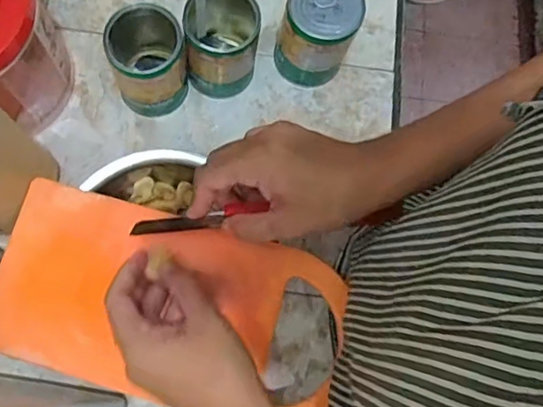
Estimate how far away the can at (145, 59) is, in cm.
55.8
